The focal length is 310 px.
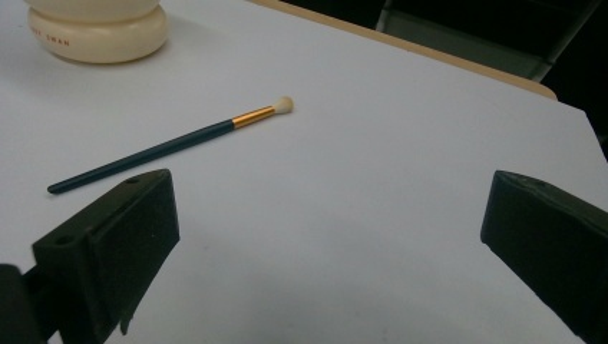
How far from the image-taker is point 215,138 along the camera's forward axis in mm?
211

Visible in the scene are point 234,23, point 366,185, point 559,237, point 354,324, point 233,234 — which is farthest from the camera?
point 234,23

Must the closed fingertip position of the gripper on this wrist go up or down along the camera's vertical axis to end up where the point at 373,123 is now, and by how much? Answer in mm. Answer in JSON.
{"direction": "up", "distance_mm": 45}

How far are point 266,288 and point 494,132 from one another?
0.778ft

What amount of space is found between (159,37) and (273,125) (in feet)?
0.441

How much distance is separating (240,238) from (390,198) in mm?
95

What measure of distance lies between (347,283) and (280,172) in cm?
7.9

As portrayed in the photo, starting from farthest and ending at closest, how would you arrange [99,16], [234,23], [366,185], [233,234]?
[234,23], [99,16], [366,185], [233,234]

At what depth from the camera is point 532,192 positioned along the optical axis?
2.93 inches

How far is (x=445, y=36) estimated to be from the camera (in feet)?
4.825

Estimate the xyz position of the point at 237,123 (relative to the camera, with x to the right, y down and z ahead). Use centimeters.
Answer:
(-4.6, -3.3, 21.6)

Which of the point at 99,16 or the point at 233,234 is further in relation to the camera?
the point at 99,16

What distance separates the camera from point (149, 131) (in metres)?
0.207

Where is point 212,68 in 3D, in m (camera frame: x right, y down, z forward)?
(-0.080, -0.092, 0.275)

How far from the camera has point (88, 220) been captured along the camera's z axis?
0.062 metres

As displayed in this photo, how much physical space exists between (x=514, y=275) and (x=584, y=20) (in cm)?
155.3

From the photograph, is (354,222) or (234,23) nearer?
(354,222)

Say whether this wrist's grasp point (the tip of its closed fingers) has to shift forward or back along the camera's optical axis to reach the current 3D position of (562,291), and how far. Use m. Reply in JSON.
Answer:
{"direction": "back", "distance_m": 0.045}

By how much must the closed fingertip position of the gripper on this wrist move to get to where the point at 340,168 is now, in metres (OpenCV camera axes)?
(0.016, -0.009, 0.096)

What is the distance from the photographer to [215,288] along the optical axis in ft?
0.461

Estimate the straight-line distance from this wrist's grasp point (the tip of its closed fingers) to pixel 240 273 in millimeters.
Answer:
66

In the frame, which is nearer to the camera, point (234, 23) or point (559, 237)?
point (559, 237)

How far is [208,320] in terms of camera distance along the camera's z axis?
131 millimetres

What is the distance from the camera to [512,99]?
0.318 metres

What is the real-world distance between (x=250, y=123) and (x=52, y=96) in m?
0.139

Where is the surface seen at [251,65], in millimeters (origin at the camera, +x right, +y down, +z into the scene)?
(-48, -99, 288)

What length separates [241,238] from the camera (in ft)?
0.525
